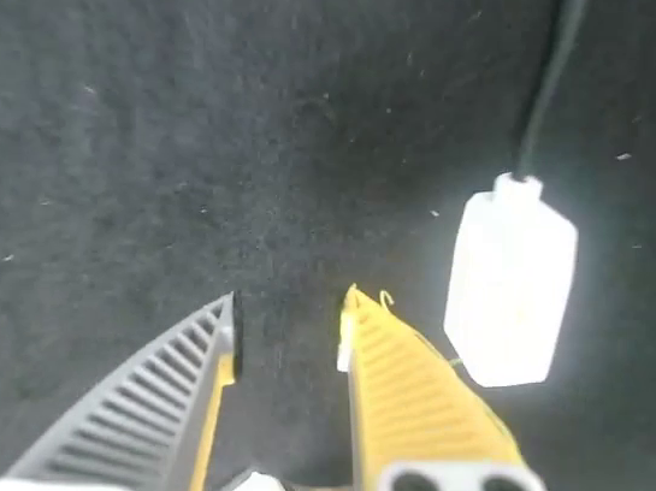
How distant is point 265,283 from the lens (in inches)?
6.43

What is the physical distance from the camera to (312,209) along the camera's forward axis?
152mm

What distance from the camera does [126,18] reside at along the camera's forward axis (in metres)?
0.12

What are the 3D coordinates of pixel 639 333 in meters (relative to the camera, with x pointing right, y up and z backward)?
(0.101, -0.029, -0.185)

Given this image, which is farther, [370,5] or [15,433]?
[15,433]

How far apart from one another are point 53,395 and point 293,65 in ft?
0.44

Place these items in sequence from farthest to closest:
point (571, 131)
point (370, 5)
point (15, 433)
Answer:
point (15, 433)
point (571, 131)
point (370, 5)

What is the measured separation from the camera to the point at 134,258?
0.15m

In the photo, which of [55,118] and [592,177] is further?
[592,177]

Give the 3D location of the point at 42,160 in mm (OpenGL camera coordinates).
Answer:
(-73, 22, -136)

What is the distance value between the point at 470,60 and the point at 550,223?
0.150 ft

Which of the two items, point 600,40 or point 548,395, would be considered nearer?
point 600,40

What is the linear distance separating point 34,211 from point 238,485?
0.421 feet

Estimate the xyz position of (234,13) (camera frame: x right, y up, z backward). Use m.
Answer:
(-0.021, 0.053, -0.123)

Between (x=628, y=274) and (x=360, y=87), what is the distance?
0.338 feet

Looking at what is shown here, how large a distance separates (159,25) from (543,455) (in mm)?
197

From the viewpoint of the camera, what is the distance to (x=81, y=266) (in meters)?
0.15

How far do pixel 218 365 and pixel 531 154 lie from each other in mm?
98

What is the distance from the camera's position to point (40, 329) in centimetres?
16.5

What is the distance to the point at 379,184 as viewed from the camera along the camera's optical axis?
15.0cm

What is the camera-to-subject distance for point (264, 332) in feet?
0.57

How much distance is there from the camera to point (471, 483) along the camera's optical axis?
7.4cm

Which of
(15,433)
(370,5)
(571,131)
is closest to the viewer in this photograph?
(370,5)
